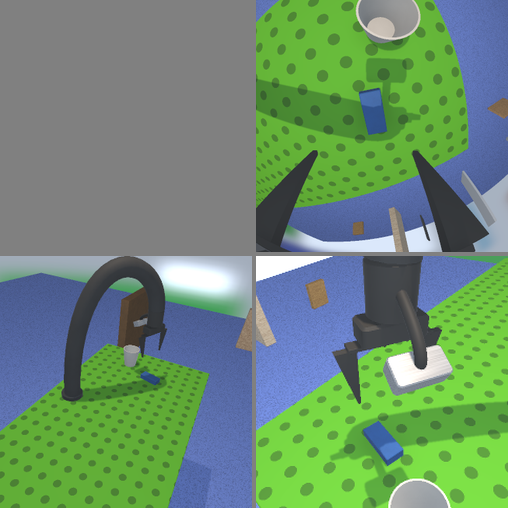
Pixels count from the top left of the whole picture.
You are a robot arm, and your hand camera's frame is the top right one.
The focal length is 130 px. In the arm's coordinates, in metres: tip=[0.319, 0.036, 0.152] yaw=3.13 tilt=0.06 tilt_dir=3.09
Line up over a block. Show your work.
Block: at (373, 111)
Going straight down, the gripper lands at: (363, 111)
Error right in the image ≈ 0.018 m
Error up in the image ≈ 0.000 m
Image right, in the arm's axes = (cos(yaw), sin(yaw)) = (cos(3.13), sin(3.13)) = (-1.000, 0.012)
Image up, in the arm's axes = (-sin(yaw), cos(yaw)) = (-0.012, -1.000)
Move = error right × image right + error up × image up = 0.018 × (-1.000, 0.012) + 0.000 × (-0.012, -1.000) = (-0.018, 0.000) m
Goal = tip + move = (0.319, 0.036) + (-0.018, 0.000) = (0.301, 0.036) m
Length of the move = √((-0.018)² + 0.000²) = 0.018 m
Lined up already (within 0.02 m)? 0.018 < 0.02, so yes
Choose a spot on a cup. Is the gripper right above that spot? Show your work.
Cup: at (388, 18)
Going straight down, the gripper lands at: (363, 111)
Error right in the image ≈ 0.049 m
Error up in the image ≈ 0.186 m
Image right, in the arm's axes = (cos(yaw), sin(yaw)) = (cos(3.13), sin(3.13)) = (-1.000, 0.012)
Image up, in the arm's axes = (-sin(yaw), cos(yaw)) = (-0.012, -1.000)
Move = error right × image right + error up × image up = 0.049 × (-1.000, 0.012) + 0.186 × (-0.012, -1.000) = (-0.051, -0.185) m
Goal = tip + move = (0.319, 0.036) + (-0.051, -0.185) = (0.268, -0.149) m
Length of the move = √((-0.051)² + (-0.185)²) = 0.192 m
Lined up (within 0.02 m)? 0.192 ≥ 0.02, so no
